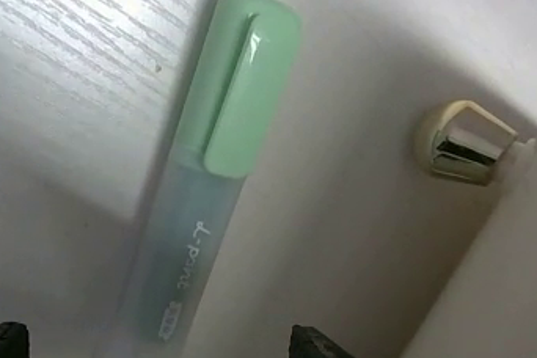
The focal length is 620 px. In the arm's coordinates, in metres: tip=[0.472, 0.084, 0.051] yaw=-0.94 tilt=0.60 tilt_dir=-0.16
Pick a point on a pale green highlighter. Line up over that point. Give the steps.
Pale green highlighter: pixel (255, 35)
Going straight down, the gripper lands at: (101, 270)
Gap right in the image ≈ 0.036 m
Gap up in the image ≈ 0.065 m
Image right, in the arm's axes = (cos(yaw), sin(yaw)) = (cos(-0.94), sin(-0.94)) = (0.590, -0.808)
Image up, in the arm's axes = (-sin(yaw), cos(yaw)) = (0.808, 0.590)
Move = gap right × image right + gap up × image up = 0.036 × (0.590, -0.808) + 0.065 × (0.808, 0.590) = (0.074, 0.009) m
Goal = tip + move = (0.472, 0.084) + (0.074, 0.009) = (0.546, 0.093) m
Length of the move = √(0.074² + 0.009²) = 0.075 m
Lined up already (within 0.02 m)? 0.075 ≥ 0.02, so no
